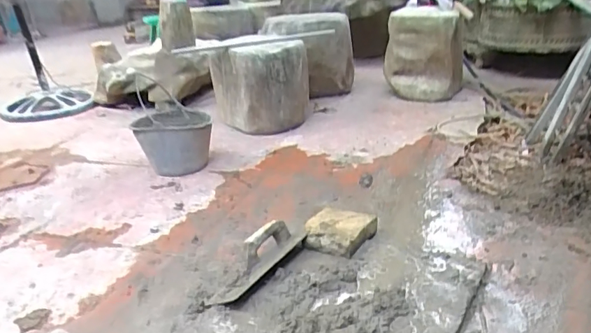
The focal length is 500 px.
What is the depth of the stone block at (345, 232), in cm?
130.0
